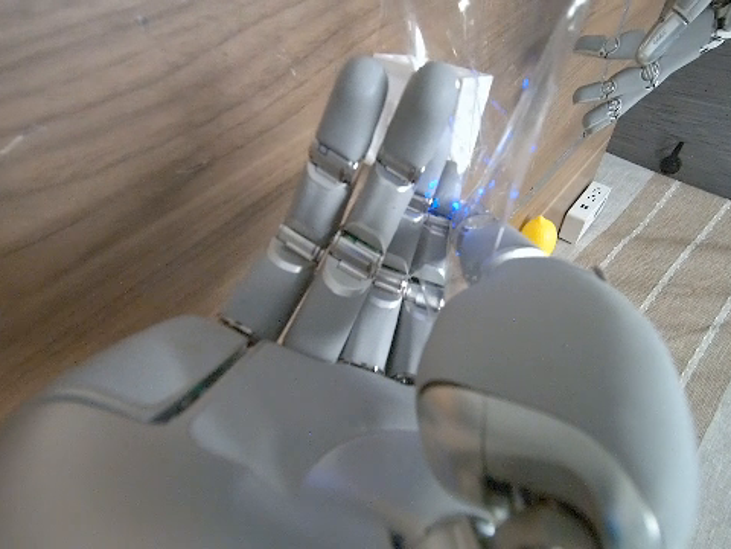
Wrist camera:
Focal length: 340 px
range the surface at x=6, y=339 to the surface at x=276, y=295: 4.5 inches
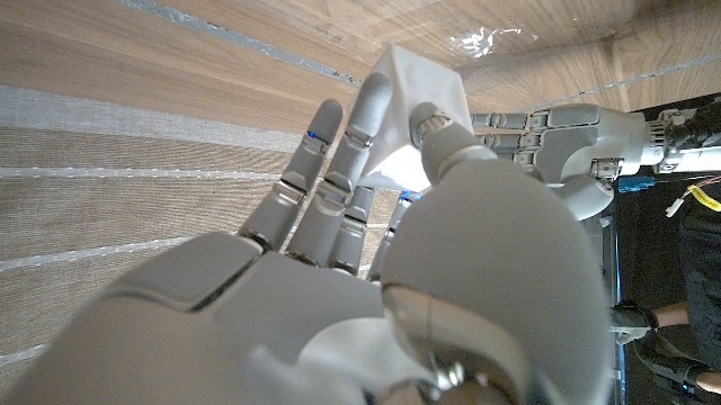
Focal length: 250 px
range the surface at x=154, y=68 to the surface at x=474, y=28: 13.9 inches
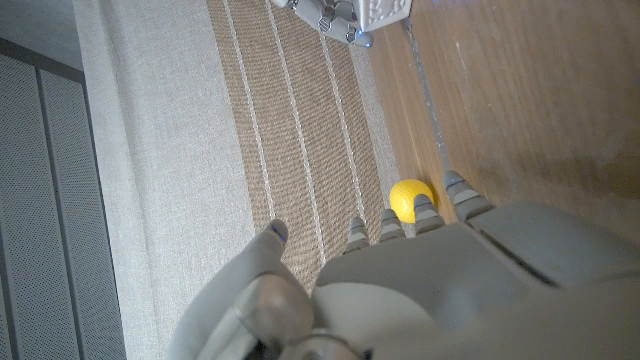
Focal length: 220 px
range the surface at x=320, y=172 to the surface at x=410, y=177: 8.2 inches
